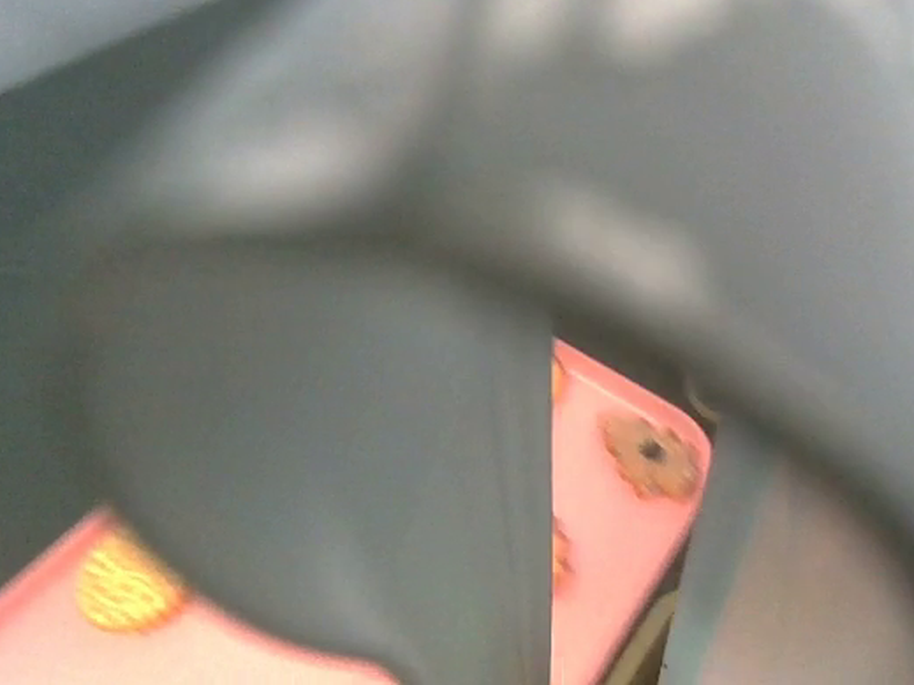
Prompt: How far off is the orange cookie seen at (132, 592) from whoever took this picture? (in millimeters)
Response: around 315 mm

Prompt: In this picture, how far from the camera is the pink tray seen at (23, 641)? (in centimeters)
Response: around 31.0 cm

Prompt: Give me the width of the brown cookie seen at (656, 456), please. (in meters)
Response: around 0.041 m

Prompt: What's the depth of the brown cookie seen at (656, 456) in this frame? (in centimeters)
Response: around 37.6 cm

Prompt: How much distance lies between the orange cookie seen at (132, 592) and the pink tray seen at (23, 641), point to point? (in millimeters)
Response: around 46 mm

